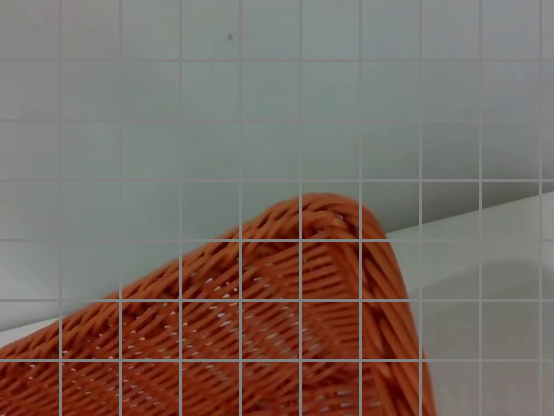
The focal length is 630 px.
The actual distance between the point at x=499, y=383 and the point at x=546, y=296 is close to 52 mm.
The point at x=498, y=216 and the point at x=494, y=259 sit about 31 mm from each other.
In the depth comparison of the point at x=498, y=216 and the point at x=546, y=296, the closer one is the point at x=546, y=296.
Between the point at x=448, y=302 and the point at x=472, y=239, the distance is 44 mm.
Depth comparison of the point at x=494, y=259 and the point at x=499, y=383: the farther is the point at x=494, y=259.
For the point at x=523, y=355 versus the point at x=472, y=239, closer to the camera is the point at x=523, y=355.
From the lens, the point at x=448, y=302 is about 363 mm away.
